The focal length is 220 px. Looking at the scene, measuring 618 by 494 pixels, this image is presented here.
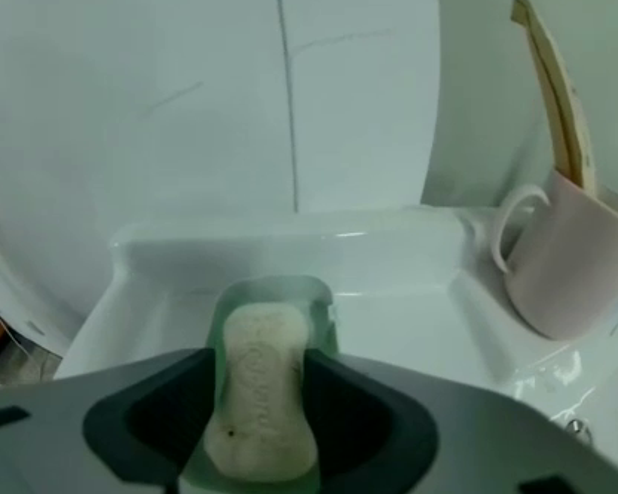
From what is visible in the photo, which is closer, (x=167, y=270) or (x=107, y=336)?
(x=107, y=336)

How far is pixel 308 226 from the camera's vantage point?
0.161 metres

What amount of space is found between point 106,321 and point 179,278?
63 millimetres

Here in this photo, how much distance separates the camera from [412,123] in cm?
13.2

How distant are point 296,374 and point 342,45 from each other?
0.598ft

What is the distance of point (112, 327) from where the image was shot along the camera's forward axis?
11.1 centimetres

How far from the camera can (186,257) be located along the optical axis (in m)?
0.150

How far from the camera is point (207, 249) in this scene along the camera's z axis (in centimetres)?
15.1

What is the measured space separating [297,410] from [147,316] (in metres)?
0.116

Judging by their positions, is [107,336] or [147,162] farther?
[147,162]

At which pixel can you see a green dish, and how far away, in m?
(288,295), 0.142 m

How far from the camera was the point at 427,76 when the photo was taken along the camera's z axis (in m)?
0.114

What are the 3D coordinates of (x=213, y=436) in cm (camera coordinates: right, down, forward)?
(-4.5, 10.3, 9.1)

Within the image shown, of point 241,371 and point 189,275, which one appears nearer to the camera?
point 241,371

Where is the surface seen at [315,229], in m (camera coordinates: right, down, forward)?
(0.005, -0.012, 0.159)

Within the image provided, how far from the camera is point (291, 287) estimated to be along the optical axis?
145 mm

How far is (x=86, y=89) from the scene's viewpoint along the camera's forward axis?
0.091 metres

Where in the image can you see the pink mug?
(569, 263)

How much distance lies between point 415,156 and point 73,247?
373 millimetres
